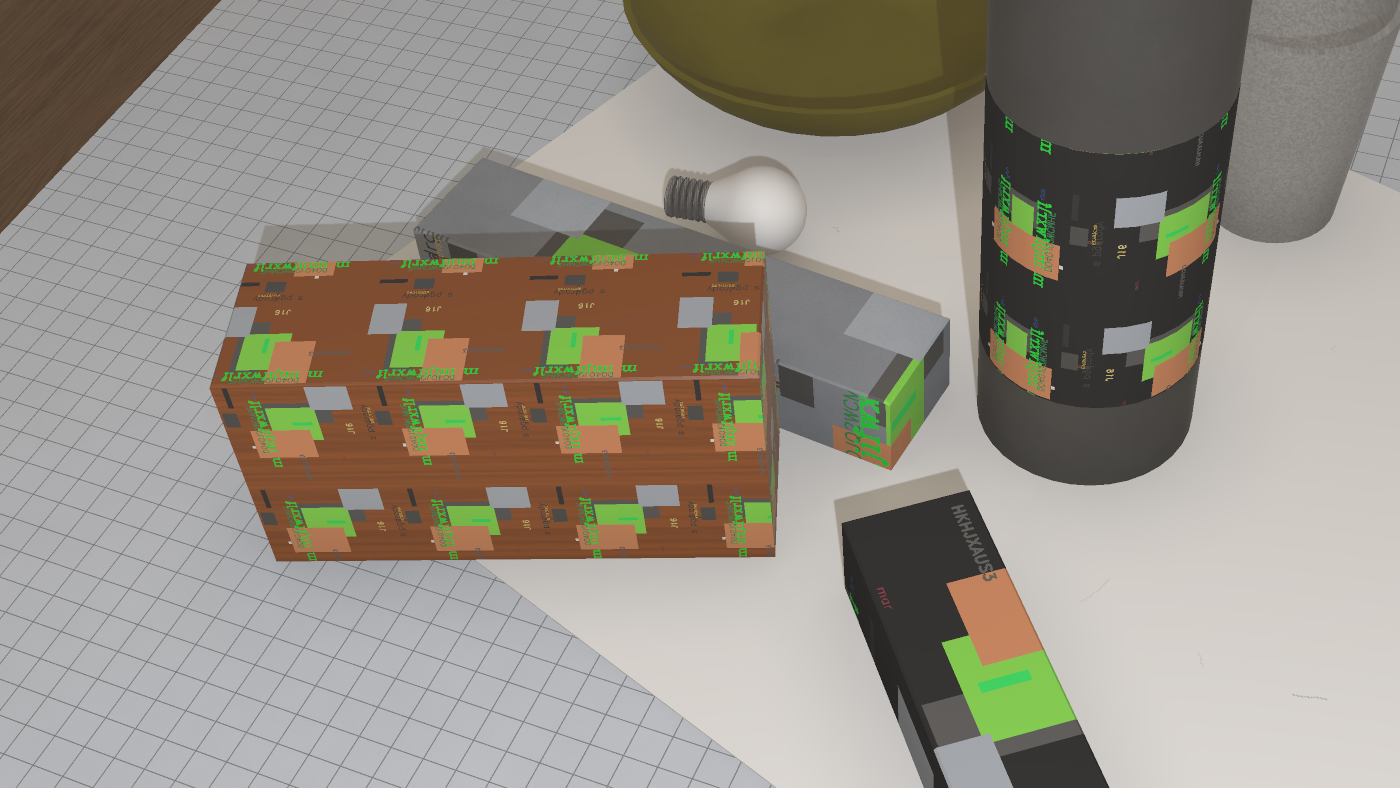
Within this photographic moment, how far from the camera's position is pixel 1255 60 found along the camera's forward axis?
696 millimetres

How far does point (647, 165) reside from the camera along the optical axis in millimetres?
825

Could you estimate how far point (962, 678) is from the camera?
1.960ft

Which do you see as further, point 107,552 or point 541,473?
point 107,552

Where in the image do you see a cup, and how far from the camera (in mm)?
(1302, 111), 706 mm

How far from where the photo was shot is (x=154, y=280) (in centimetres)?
80.3

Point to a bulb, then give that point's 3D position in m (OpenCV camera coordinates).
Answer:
(743, 207), at (0.017, -0.071, 0.759)

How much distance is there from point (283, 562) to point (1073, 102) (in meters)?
0.317

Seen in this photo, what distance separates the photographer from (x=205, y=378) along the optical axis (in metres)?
0.763

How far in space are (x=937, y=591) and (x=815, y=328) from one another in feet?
0.404

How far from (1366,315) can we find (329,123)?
1.427 feet

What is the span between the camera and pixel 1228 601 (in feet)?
2.140

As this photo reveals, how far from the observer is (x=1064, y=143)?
584 millimetres

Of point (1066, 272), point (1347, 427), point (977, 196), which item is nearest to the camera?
point (1066, 272)

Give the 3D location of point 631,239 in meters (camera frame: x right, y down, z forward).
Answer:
(-0.026, -0.058, 0.743)

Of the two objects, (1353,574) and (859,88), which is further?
(859,88)

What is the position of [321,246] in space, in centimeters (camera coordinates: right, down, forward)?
(-15.4, -6.0, 80.9)

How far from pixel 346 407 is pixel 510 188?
0.533 feet

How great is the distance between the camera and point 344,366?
0.632m
